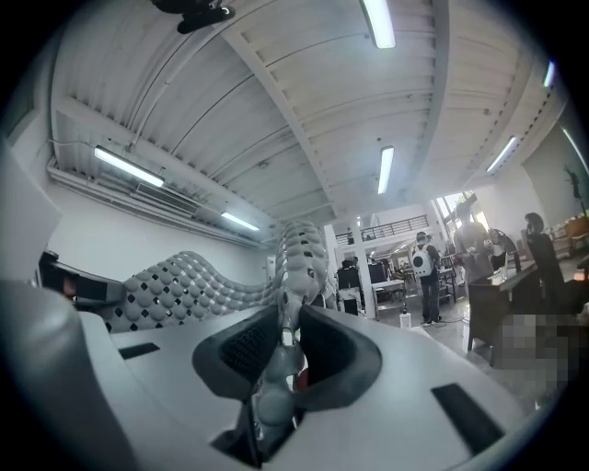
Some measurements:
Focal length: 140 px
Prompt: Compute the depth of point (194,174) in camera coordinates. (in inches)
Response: 71.1 inches.

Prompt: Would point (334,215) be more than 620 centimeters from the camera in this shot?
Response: No.

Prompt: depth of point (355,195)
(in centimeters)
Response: 306.9 centimeters.

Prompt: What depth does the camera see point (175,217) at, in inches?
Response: 93.1 inches.

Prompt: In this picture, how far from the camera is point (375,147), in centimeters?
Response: 177.2 centimeters.

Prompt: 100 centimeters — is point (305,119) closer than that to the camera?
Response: No.

